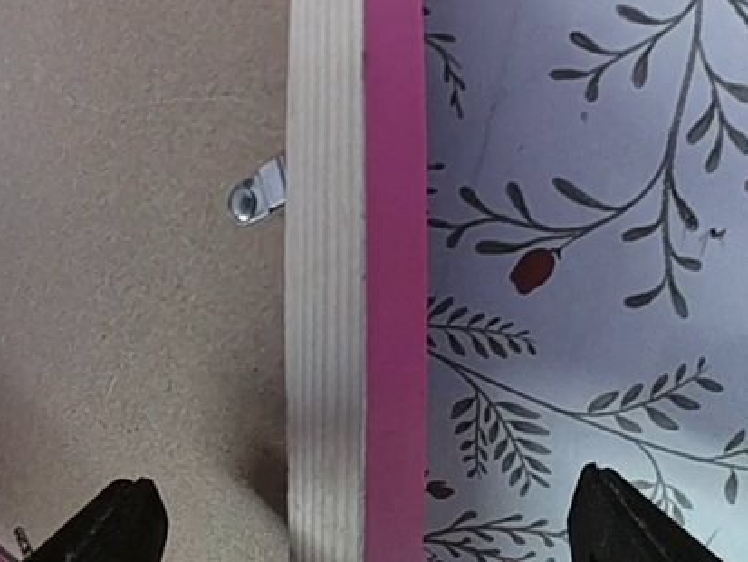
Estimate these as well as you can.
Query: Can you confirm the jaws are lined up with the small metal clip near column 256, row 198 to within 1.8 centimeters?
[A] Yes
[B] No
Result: B
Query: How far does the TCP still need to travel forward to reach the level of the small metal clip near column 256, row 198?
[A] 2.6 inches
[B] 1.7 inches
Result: B
